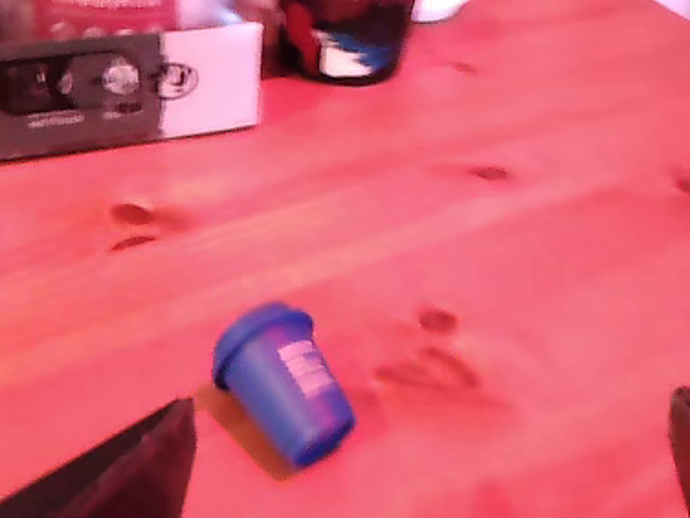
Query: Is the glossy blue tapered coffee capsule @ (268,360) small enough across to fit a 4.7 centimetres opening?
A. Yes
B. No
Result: A
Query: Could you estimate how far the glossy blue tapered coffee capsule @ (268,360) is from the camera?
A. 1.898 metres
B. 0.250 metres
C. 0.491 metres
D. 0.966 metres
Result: B
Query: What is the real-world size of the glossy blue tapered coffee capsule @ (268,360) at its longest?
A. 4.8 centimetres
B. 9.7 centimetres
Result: A
